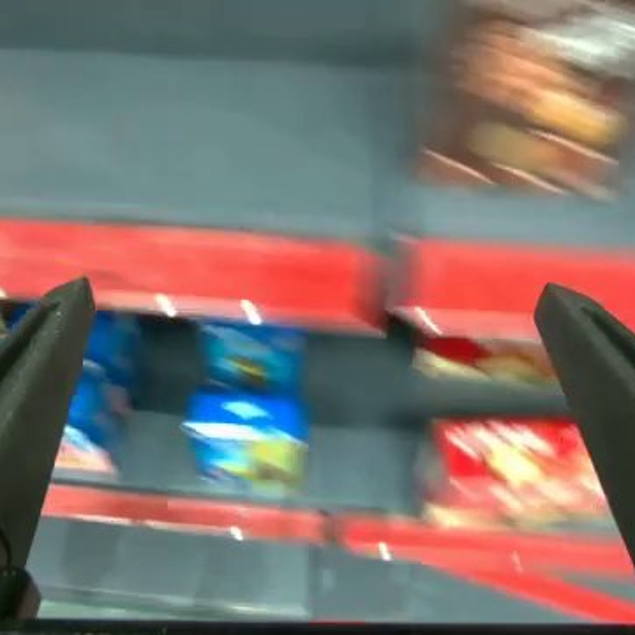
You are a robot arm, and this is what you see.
<question>Does the cracker box at (x=247, y=429) have a width larger than 200 mm? Format: JSON</question>
<answer>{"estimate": false}</answer>
